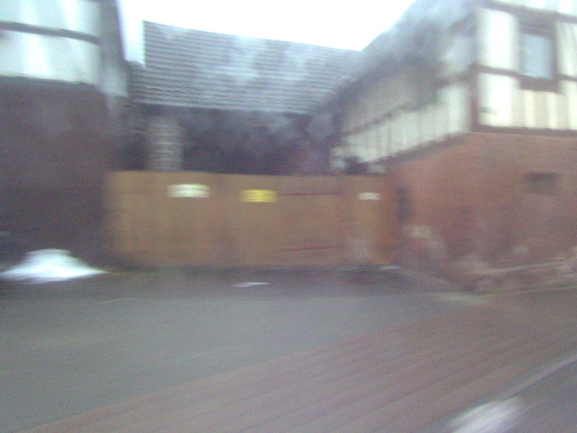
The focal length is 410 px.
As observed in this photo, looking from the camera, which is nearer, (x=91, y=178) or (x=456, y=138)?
(x=456, y=138)

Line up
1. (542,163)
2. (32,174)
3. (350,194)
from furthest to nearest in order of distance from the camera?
(350,194), (32,174), (542,163)

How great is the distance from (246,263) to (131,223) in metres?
2.37

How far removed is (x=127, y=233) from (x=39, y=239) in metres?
1.47

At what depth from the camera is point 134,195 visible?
26.4 feet

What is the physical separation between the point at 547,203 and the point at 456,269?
2.01 m

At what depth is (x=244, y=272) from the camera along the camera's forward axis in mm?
8404

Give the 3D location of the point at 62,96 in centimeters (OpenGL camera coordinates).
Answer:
(-413, 211, -763)

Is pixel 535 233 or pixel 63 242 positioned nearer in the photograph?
pixel 535 233

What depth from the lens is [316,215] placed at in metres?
8.85

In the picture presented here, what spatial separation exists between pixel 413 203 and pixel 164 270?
17.3ft

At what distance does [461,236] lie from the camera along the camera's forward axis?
7.03 meters

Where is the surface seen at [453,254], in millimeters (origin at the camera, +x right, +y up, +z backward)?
(2990, -665, -7279)

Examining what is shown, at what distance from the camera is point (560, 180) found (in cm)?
724

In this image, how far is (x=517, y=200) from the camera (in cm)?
692

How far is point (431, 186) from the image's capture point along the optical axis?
311 inches

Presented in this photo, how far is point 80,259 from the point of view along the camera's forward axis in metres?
7.84

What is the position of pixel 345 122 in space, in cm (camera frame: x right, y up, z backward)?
(177, 279, -1247)

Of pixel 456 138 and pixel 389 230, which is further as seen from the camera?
pixel 389 230

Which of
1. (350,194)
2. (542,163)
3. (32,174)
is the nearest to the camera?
(542,163)

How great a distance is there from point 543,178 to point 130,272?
7.76 meters

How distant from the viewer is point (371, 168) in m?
10.5

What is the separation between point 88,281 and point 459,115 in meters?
7.03
